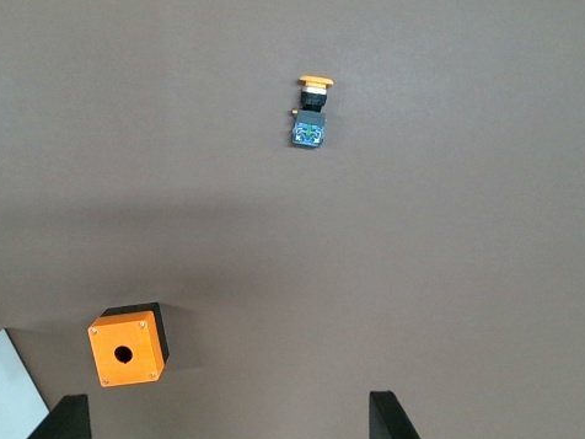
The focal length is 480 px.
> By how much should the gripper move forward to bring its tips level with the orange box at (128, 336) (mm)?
384 mm
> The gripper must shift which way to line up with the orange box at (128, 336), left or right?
left
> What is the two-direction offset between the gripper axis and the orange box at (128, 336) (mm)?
141 mm to the left, 112 mm down
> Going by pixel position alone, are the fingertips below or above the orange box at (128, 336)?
below
